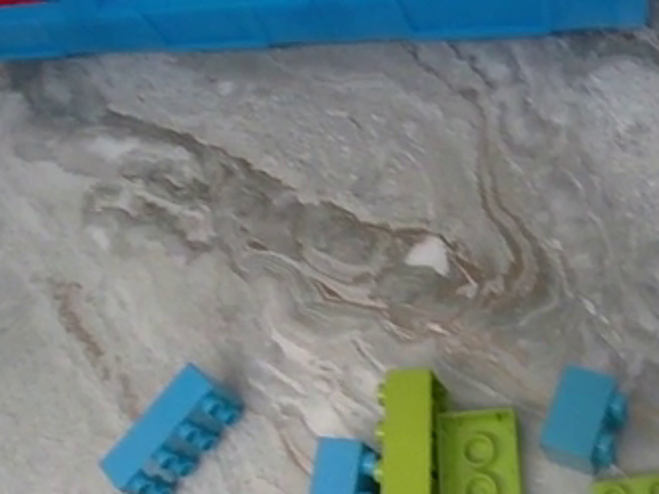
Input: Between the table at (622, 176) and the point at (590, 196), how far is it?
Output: 0.6 inches
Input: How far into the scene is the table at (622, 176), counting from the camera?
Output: 13.9 inches
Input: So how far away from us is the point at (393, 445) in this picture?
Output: 11.9 inches
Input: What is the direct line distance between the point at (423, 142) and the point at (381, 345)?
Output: 4.3 inches
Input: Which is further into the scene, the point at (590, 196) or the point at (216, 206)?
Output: the point at (216, 206)
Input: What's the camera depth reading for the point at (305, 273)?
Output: 15.4 inches
